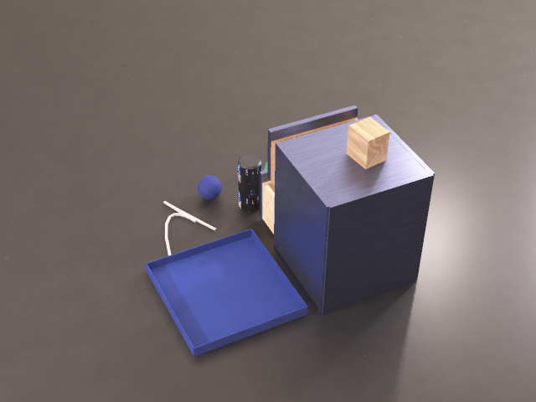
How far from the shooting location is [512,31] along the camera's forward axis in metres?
2.713

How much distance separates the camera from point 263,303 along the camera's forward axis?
1856 millimetres

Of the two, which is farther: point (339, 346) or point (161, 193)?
point (161, 193)

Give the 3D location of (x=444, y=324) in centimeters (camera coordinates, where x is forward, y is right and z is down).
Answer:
(182.1, 35.6, 24.9)

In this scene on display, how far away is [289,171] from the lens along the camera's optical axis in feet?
5.808

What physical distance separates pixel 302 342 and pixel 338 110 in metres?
0.491

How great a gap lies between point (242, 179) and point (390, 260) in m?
0.397

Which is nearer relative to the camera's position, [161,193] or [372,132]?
[372,132]

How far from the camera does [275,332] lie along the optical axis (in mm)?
1800

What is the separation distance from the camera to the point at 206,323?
1.814 metres

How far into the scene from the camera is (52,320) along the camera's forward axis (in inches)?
71.71

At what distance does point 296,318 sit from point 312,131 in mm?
391

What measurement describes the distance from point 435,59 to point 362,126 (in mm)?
950

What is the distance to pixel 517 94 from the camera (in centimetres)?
245.6

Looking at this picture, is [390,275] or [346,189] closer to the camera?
[346,189]

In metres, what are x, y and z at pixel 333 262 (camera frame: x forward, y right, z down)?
(1.749, 0.127, 0.119)

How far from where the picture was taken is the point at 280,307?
184.8cm
